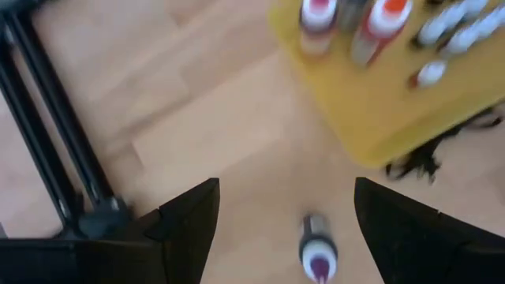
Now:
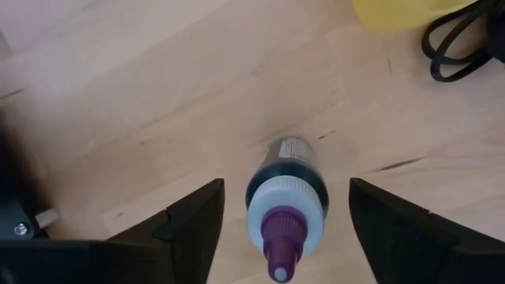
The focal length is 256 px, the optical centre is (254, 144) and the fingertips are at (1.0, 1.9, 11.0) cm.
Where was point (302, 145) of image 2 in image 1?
[321, 221]
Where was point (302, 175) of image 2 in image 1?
[324, 239]
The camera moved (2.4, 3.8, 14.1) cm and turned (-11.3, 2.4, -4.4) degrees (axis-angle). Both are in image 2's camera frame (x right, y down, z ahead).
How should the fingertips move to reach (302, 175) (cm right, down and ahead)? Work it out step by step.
Match in image 1: (324, 239)
Lens distortion: too large to triangulate
Estimated depth ≈ 9.8 cm
Right of the camera = (x - centre x) · depth / focal length = (302 - 254) · 9.8 / 256 = 1.8 cm
Down from the camera = (y - centre y) · depth / focal length = (175 - 144) · 9.8 / 256 = 1.2 cm
Offset = (right, down, depth) - fingertips = (1.8, 1.2, 9.8) - (1.0, 1.9, 11.0) = (0.8, -0.7, -1.2) cm
Would the fingertips close on that exact spot? maybe
